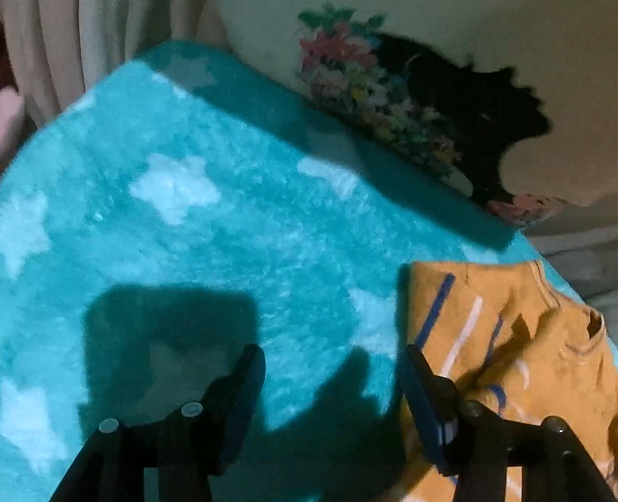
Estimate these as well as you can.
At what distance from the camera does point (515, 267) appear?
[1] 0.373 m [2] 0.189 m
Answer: 2
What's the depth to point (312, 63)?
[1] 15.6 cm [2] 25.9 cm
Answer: 1
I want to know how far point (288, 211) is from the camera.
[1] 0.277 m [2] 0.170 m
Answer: 2
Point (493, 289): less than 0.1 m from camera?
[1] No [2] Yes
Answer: 1
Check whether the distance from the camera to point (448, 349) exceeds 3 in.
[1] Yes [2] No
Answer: 1
